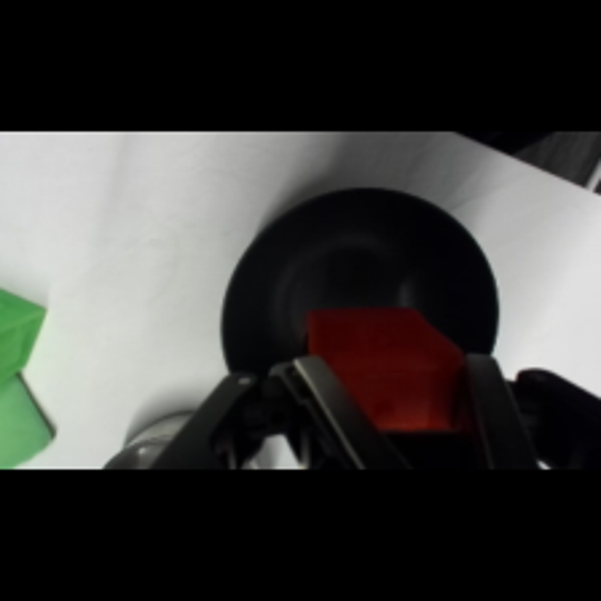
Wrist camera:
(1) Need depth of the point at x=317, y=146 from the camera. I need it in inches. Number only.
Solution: 9.1
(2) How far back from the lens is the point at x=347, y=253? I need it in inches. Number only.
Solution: 9.8
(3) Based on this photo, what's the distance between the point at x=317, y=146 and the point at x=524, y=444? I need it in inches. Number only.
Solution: 8.6
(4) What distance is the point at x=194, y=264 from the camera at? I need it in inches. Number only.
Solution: 9.7
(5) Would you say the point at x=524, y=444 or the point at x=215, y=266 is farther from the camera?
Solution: point at x=215, y=266
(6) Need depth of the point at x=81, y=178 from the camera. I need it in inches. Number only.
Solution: 9.0
